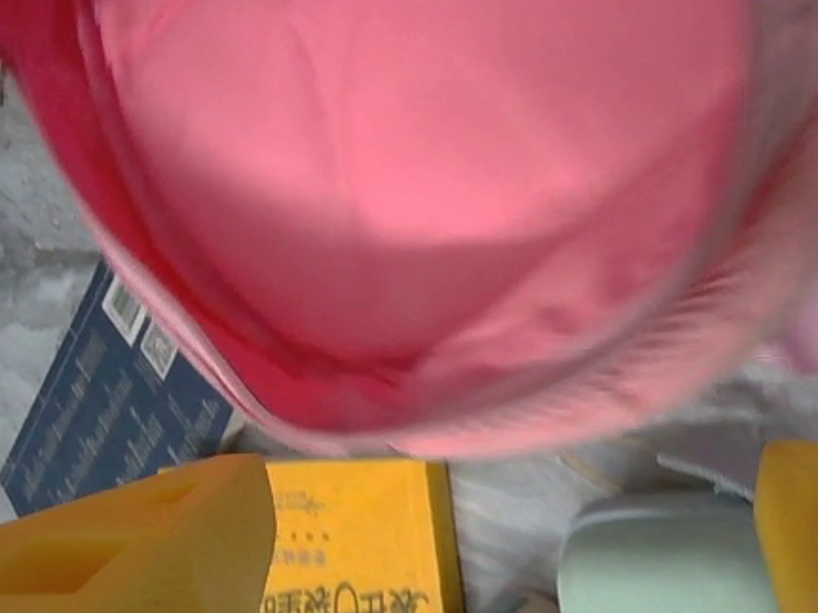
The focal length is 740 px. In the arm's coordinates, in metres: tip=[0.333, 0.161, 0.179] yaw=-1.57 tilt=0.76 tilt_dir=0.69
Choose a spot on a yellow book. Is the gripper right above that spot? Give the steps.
Yellow book: pixel (363, 575)
Where the gripper would land: (776, 362)
Offset right in the picture: about -0.158 m
Offset up in the picture: about -0.088 m
Picture right, in the arm's axes = (cos(yaw), sin(yaw)) = (cos(-1.57), sin(-1.57)) = (0.001, -1.000)
Picture up, in the arm's axes = (-sin(yaw), cos(yaw)) = (1.000, 0.001)
Move = offset right * picture right + offset up * picture up = -0.158 * (0.001, -1.000) + (-0.088) * (1.000, 0.001) = (-0.088, 0.158) m
Target = tip + move = (0.333, 0.161) + (-0.088, 0.158) = (0.245, 0.319) m
Length of the move = sqrt((-0.088)^2 + 0.158^2) = 0.181 m
Lined up (within 0.02 m)? 0.181 >= 0.02, so no
